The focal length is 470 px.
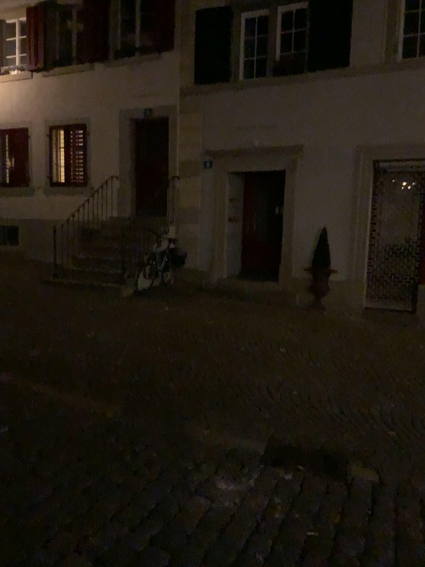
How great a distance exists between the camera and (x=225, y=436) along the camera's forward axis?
337 cm

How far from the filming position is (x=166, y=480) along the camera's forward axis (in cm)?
269

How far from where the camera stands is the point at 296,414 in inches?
155

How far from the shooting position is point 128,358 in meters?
4.96

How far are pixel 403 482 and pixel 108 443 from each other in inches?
74.7

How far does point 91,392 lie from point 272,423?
1524 mm

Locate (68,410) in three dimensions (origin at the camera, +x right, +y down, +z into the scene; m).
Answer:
(-1.08, 1.00, 3.55)

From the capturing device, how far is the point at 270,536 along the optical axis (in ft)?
7.46

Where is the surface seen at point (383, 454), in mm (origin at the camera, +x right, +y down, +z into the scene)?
(1223, 1261, 3363)

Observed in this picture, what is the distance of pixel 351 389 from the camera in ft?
15.1

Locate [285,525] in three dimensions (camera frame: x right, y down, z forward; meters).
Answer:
(0.37, 1.25, 2.39)

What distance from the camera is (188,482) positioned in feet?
8.84

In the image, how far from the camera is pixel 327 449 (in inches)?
132

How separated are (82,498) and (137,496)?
0.28 metres

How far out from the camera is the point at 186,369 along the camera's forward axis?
188 inches
